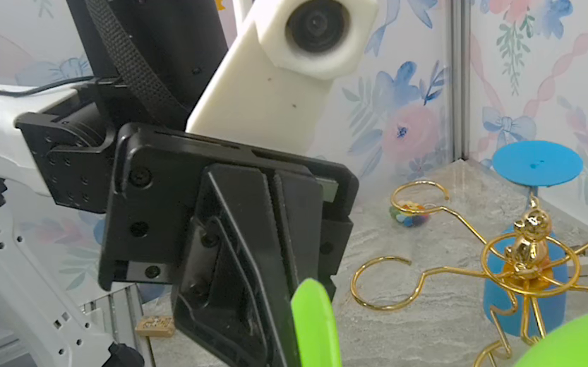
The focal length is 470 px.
the spot at (400, 337)/the spot at (370, 246) farther from lens = The spot at (370, 246)
the spot at (347, 48) distance from lens = 16 cm
estimated 3D distance, the spot at (476, 62) to the spot at (400, 337) = 55 cm
measured depth of the spot at (476, 62) = 93 cm
estimated depth of the spot at (193, 197) = 18 cm
closer: the spot at (178, 214) or the spot at (346, 150) = The spot at (178, 214)
3D dist the spot at (370, 246) to the spot at (346, 150) = 20 cm
